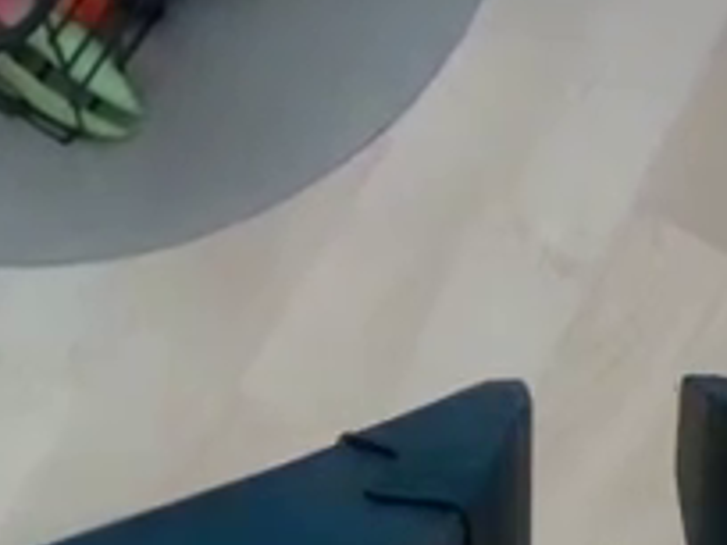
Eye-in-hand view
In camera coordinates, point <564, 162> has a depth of 453 mm.
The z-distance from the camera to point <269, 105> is 466 mm.
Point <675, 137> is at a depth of 454 mm.
